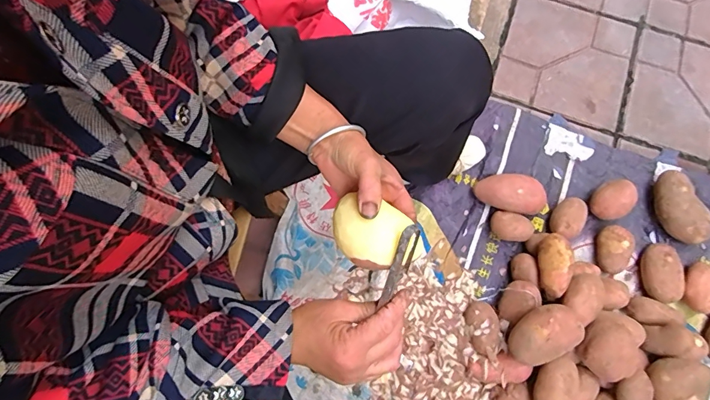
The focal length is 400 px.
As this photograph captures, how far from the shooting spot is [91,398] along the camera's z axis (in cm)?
30.0

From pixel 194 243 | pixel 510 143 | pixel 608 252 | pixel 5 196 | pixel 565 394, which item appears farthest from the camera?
pixel 510 143

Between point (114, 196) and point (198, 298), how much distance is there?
0.813ft

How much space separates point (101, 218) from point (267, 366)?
0.711 feet

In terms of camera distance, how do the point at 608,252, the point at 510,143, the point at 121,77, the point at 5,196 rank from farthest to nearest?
1. the point at 510,143
2. the point at 608,252
3. the point at 121,77
4. the point at 5,196

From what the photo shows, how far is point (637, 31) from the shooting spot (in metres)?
0.96

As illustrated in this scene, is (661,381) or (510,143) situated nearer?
(661,381)

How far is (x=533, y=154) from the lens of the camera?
88.6 cm

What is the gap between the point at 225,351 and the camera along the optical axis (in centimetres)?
35.3

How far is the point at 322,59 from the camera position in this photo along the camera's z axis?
0.44 m

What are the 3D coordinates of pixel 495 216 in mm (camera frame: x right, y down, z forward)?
(284, 33, 813)

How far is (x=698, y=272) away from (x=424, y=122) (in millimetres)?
739

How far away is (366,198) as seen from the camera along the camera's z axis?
381mm

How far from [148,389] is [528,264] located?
26.47 inches

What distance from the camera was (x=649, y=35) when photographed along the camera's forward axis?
0.96 m

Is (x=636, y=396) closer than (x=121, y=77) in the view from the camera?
No

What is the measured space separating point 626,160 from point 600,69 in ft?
0.74

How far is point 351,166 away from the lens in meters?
0.40

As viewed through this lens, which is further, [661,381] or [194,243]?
[661,381]

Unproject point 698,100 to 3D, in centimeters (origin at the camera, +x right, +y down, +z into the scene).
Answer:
(77.8, -22.5, 91.2)

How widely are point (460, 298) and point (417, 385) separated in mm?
183

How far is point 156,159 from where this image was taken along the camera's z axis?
26.4 centimetres

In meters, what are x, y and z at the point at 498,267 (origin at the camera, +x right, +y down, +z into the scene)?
(0.294, 0.138, 0.824)
